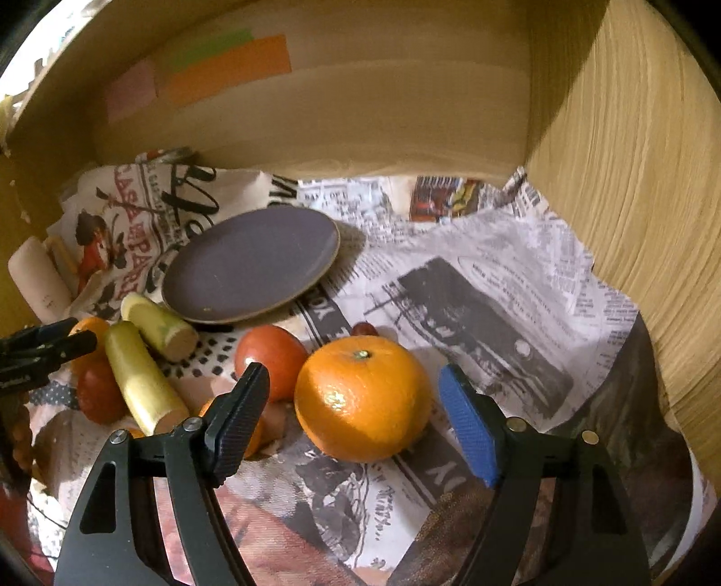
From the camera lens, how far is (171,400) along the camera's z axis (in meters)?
0.140

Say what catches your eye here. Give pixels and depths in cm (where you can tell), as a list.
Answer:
- orange [363,399]: 10.8 cm
- tomato [271,361]
- purple plate [253,264]: 27.5 cm

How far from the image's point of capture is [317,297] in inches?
9.36

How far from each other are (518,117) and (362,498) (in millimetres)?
432

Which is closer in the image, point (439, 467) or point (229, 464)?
point (229, 464)

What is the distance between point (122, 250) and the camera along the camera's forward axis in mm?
309

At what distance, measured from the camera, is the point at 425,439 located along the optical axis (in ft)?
0.431

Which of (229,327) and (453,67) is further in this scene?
(453,67)

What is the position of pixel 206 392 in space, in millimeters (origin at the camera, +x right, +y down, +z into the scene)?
(-105, 67, 170)

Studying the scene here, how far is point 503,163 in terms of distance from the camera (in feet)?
1.041

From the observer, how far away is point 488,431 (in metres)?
0.067

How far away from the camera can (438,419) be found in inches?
5.51

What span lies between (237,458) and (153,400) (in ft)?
0.361

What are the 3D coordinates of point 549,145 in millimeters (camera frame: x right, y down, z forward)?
(228, -178, 230)

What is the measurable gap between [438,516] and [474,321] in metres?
0.145

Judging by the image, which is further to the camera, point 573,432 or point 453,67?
point 453,67

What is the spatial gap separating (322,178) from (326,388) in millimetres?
339

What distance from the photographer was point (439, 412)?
5.65 inches
